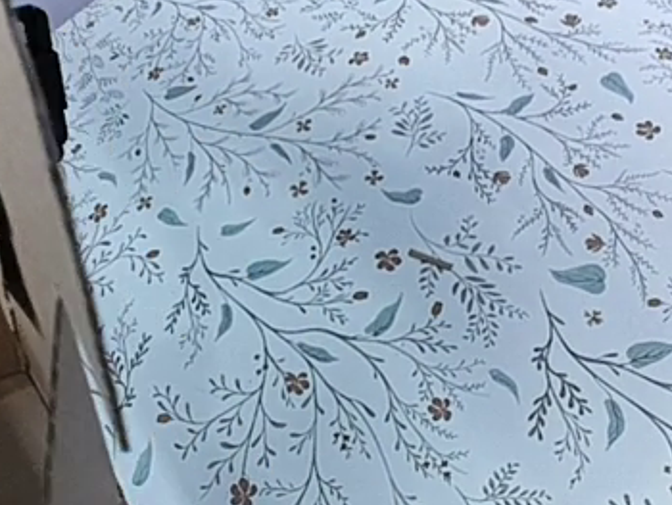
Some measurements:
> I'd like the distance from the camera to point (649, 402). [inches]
12.6 inches
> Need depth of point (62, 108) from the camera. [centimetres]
25.6 centimetres
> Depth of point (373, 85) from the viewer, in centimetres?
50.2 centimetres
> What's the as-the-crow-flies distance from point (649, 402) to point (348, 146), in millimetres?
271 millimetres
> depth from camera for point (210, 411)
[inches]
15.4 inches
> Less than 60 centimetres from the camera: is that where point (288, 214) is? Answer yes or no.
yes
